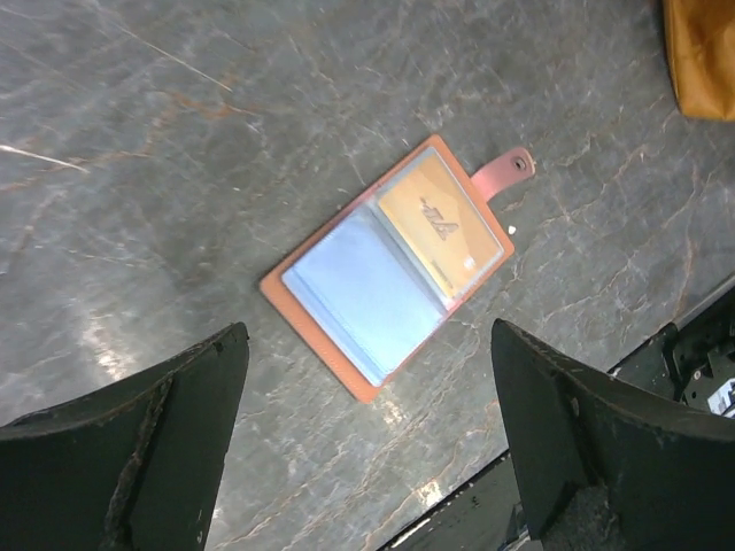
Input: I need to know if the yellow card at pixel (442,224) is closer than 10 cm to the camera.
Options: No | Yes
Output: No
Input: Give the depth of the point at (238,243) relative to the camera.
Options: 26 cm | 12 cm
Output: 26 cm
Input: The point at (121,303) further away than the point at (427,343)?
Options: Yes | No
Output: No
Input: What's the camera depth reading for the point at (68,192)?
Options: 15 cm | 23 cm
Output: 23 cm
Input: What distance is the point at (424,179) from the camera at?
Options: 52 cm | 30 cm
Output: 30 cm
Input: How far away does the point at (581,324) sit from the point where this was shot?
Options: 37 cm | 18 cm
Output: 37 cm
